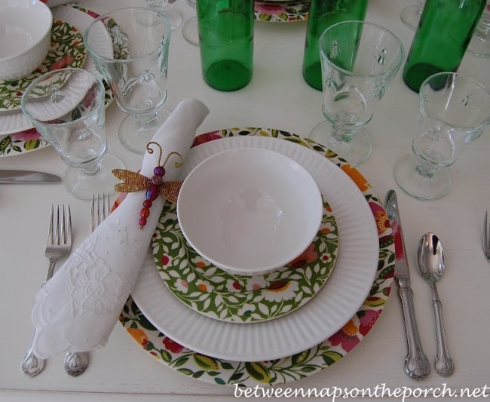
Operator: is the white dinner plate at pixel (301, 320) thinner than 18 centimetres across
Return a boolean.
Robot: false
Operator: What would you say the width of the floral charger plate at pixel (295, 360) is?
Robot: 28.5 centimetres
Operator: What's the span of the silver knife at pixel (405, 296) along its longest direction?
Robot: 21.9 centimetres
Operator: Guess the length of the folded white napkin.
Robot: 32.9 centimetres
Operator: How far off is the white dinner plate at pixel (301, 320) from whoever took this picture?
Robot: 76.0 centimetres
